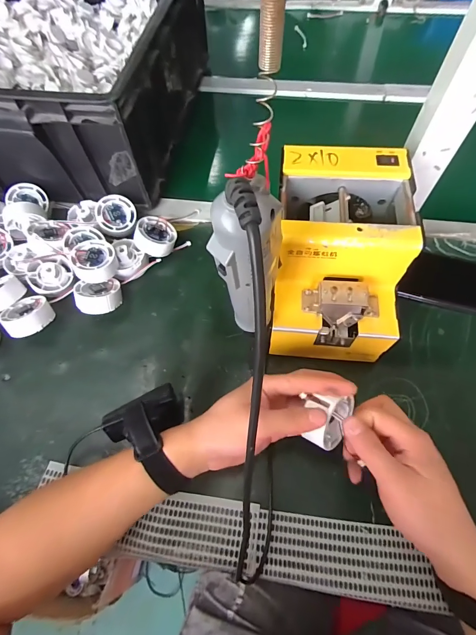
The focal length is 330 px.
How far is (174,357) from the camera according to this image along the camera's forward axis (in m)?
0.39

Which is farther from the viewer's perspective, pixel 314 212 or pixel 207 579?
pixel 207 579

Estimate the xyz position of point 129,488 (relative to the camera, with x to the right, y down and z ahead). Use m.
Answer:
(-0.093, 0.146, 0.281)

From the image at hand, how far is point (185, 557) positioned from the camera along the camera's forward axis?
303 millimetres

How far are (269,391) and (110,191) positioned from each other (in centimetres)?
37.0

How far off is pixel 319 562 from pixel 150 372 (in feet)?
0.82

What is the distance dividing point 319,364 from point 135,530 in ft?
0.81

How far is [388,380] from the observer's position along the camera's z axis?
0.37 m

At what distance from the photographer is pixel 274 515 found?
314mm

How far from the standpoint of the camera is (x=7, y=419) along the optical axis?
1.247 ft

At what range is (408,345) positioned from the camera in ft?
1.28

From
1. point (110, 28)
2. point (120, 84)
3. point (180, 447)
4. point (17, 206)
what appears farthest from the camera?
point (110, 28)

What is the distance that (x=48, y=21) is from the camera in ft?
1.83

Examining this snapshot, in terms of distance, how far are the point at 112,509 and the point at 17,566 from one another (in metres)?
0.07

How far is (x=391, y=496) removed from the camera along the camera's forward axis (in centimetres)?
24.9

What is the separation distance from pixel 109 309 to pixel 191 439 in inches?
8.02

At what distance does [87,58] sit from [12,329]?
47.5cm

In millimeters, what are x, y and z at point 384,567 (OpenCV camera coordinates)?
(129, 219, 287)

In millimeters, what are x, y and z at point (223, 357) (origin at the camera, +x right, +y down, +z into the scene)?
(-17, 47, 386)

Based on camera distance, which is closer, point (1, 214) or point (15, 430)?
point (15, 430)

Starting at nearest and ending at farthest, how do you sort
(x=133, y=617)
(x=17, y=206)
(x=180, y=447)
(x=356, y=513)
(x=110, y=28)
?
1. (x=180, y=447)
2. (x=356, y=513)
3. (x=17, y=206)
4. (x=110, y=28)
5. (x=133, y=617)

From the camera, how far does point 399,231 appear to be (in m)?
0.28

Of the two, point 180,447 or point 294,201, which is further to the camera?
point 294,201
